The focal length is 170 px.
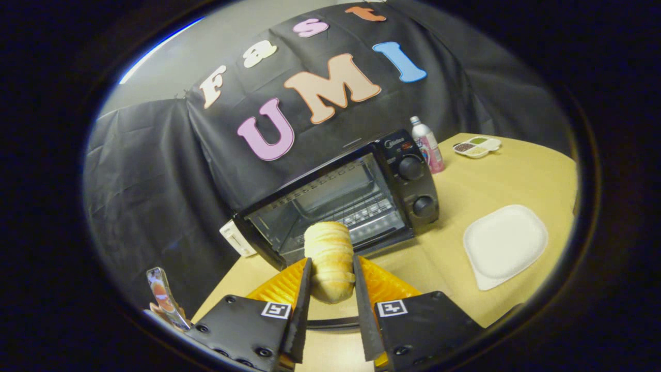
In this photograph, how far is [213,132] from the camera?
0.776 metres

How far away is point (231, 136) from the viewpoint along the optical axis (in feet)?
2.508

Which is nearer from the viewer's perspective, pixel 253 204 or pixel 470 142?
pixel 253 204

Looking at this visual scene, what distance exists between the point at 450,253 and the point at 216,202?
44.36 inches

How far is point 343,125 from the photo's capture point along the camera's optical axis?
2.191ft

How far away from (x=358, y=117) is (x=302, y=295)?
0.722m

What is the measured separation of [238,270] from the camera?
457 millimetres

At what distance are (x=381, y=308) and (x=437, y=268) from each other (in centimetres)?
20.4

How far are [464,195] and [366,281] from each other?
35.7cm

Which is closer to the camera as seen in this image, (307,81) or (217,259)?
(307,81)

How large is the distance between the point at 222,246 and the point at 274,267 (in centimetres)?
76.9

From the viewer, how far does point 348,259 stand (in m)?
0.133

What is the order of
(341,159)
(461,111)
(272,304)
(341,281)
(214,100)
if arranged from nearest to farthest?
(272,304) < (341,281) < (341,159) < (461,111) < (214,100)

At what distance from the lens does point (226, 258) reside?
2.609 feet

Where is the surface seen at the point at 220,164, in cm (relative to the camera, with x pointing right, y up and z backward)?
(-68.7, 19.9, -84.1)

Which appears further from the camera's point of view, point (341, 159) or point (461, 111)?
point (461, 111)

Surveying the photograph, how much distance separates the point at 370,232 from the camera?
1.012 ft

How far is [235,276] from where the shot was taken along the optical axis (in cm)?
42.6

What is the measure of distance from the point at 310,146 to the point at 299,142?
0.181 ft

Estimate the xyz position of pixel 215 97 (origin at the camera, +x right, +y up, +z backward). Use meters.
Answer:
(-0.760, 0.695, -0.691)

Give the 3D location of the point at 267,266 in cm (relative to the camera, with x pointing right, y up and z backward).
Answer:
(-19.2, -24.4, -41.5)

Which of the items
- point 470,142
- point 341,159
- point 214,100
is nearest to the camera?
point 341,159

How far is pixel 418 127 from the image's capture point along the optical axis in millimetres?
421
